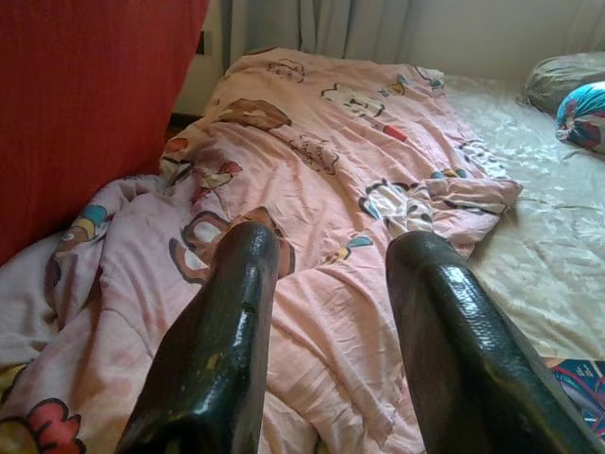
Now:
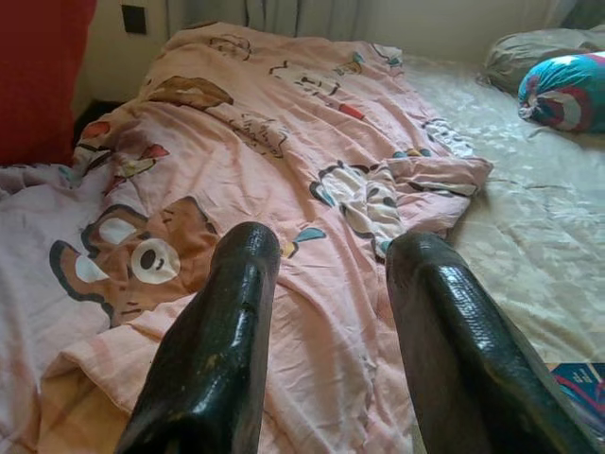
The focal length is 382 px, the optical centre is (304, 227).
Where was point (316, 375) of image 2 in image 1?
[365, 347]
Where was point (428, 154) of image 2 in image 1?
[463, 174]
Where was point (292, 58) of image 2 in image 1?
[341, 80]
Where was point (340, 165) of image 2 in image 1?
[384, 183]
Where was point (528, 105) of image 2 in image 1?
[566, 127]
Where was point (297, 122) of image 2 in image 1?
[346, 142]
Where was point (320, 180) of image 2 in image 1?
[367, 195]
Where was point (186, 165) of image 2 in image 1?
[256, 179]
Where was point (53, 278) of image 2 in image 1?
[173, 265]
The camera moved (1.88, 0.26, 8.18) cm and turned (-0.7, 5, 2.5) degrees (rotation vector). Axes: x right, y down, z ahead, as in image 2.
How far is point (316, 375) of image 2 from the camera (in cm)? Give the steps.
Match in image 1: (365, 347)
Lens distortion: small
Corrected for the turn = (365, 347) rotated by (0.7, -5, -2.5) degrees = (336, 339)
Parallax in y = 339 - 375 = -36 px
Pixels from centre = 339 - 227 = 112 px
Depth = (focal length * move down - pixels from centre * move ahead) / parallax = (382 * 0.26 - 112 * 8.18) / (-36) = (99.32 - 916.16) / (-36) = -816.84 / (-36) = 22.7 cm
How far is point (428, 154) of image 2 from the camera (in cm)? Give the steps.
Match in image 1: (463, 174)
Lens distortion: small
Corrected for the turn = (463, 174) rotated by (0.7, -5, -2.5) degrees = (423, 165)
Parallax in y = 165 - 154 = 11 px
Pixels from centre = 165 - 227 = -62 px
Depth = (focal length * move down - pixels from centre * move ahead) / parallax = (382 * 0.26 - (-62) * 8.18) / 11 = (99.32 - (-507.16)) / 11 = 606.48 / 11 = 55.1 cm
